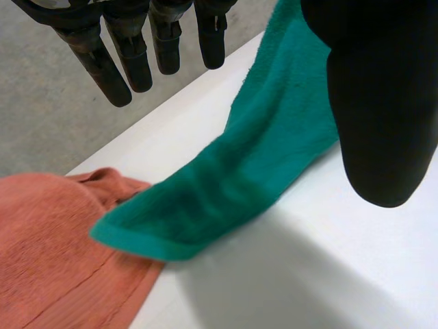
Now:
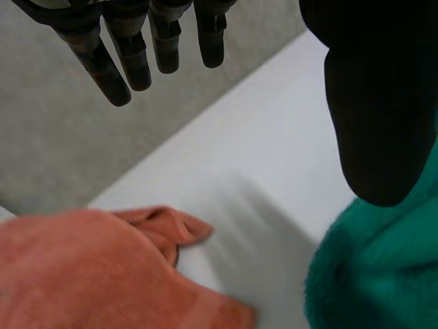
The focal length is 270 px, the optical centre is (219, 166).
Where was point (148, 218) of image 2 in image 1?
[93, 178]
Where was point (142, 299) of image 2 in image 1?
[77, 237]
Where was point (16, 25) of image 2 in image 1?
out of view
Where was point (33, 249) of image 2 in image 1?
out of view
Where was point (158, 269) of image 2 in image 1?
[96, 215]
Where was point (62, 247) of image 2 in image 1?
[3, 197]
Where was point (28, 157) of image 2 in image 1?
out of view
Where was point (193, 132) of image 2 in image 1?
[147, 126]
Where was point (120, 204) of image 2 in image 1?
hidden
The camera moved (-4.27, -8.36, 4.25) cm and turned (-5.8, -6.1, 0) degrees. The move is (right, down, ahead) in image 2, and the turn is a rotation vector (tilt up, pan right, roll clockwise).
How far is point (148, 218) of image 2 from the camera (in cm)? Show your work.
In image 1: (93, 178)
Lens distortion: small
Corrected for the turn = (93, 178) rotated by (5.8, 6.1, 0) degrees = (126, 151)
Disparity in y = 151 − 218 = -67 px
Pixels from centre = 151 − 166 = -15 px
Depth = (focal length × move down − pixels from centre × move ahead) ÷ disparity = (270 × (-8.36) − (-15) × 4.25) ÷ (-67) = (-2257.2 − (-63.75)) ÷ (-67) = -2193.45 ÷ (-67) = 32.7 cm
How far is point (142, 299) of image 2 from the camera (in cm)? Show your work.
In image 1: (77, 237)
Lens distortion: small
Corrected for the turn = (77, 237) rotated by (5.8, 6.1, 0) degrees = (114, 206)
Disparity in y = 206 − 299 = -93 px
Pixels from centre = 206 − 166 = 40 px
Depth = (focal length × move down − pixels from centre × move ahead) ÷ disparity = (270 × (-8.36) − 40 × 4.25) ÷ (-93) = (-2257.2 − 170) ÷ (-93) = -2427.2 ÷ (-93) = 26.1 cm
